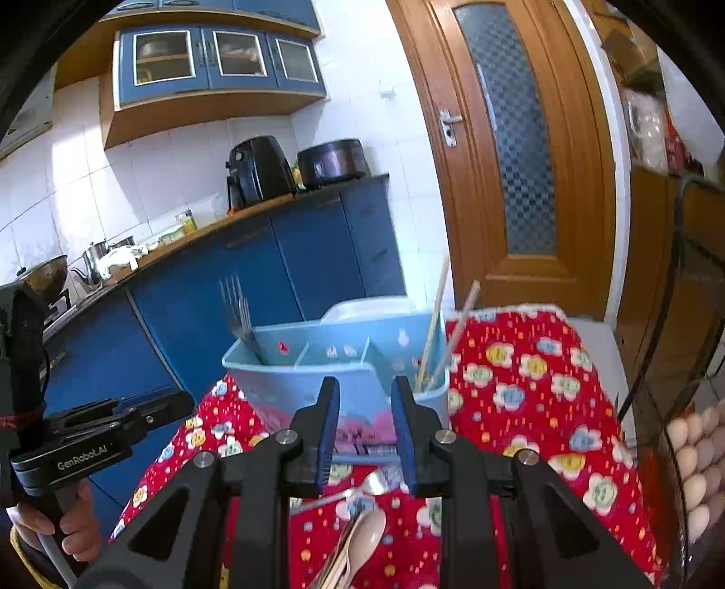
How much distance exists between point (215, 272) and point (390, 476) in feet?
2.079

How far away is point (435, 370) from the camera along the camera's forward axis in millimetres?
221

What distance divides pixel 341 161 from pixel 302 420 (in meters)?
1.223

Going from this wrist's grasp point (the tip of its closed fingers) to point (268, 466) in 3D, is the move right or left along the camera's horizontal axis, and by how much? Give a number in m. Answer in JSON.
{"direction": "left", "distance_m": 0.027}

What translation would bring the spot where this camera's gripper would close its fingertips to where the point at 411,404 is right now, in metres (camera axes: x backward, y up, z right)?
(0.029, 0.003, 0.017)

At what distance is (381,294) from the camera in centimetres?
136.9

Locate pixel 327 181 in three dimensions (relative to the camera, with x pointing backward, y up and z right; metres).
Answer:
(-1.126, 0.591, -0.158)

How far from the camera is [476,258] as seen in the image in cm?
127.5

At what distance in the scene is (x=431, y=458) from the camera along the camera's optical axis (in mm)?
74

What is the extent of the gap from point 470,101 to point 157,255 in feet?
4.186

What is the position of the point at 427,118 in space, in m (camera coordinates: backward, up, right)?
(-1.009, 0.894, 0.288)

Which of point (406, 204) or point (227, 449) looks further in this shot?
point (406, 204)

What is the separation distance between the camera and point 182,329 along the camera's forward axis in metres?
0.570

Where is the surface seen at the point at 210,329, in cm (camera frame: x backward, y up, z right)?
(-63.8, -3.8, -39.5)

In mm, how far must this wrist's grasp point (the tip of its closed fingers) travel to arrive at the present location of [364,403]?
73

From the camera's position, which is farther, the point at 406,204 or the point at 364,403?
the point at 406,204

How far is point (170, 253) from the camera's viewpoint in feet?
1.651

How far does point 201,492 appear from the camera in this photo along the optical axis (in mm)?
51

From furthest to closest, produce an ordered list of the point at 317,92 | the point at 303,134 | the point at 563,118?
the point at 303,134 > the point at 317,92 > the point at 563,118

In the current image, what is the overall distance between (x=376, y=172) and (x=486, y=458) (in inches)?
57.97

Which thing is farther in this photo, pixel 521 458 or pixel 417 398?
pixel 417 398

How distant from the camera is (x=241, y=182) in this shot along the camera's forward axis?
2.971 feet

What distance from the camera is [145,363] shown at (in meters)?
0.489

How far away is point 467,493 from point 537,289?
141.1 centimetres

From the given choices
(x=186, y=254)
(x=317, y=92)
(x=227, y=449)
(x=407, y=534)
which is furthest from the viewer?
(x=317, y=92)

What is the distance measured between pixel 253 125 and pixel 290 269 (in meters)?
0.966

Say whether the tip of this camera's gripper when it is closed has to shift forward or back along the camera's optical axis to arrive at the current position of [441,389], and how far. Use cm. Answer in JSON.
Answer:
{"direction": "forward", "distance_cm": 6.2}
